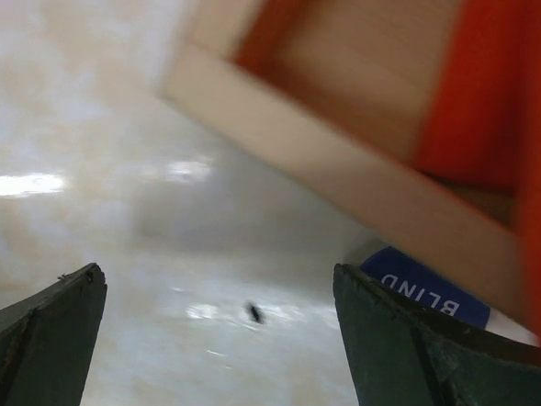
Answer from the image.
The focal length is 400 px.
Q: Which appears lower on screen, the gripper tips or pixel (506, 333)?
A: Pixel (506, 333) is lower in the photo.
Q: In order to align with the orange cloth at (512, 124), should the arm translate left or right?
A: Confirmed: right.
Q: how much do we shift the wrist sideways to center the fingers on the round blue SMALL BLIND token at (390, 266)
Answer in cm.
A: Roughly 5.9 cm right for the round blue SMALL BLIND token at (390, 266).
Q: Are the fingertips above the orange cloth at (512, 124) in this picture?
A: No.
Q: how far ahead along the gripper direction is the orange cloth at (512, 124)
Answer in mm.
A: Something like 17 mm.
